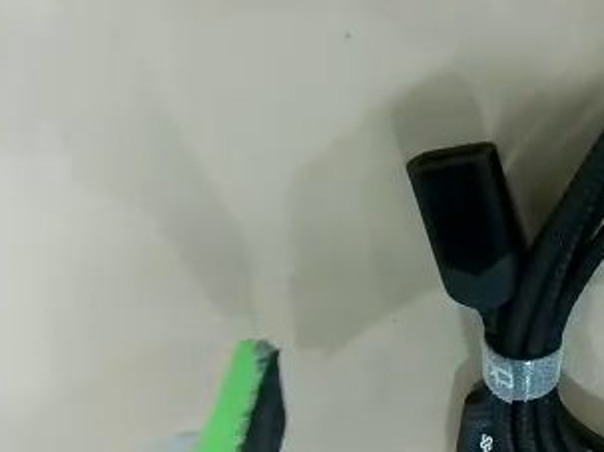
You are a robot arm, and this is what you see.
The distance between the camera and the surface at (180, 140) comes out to 146 millimetres.
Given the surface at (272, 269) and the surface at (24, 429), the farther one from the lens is the surface at (24, 429).
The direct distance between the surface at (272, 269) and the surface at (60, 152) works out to 53 millimetres.
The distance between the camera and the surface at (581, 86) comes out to 131 millimetres.
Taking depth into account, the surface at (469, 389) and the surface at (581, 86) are 78 millimetres apart.
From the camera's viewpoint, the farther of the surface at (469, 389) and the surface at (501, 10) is the surface at (469, 389).
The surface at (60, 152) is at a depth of 150 millimetres.
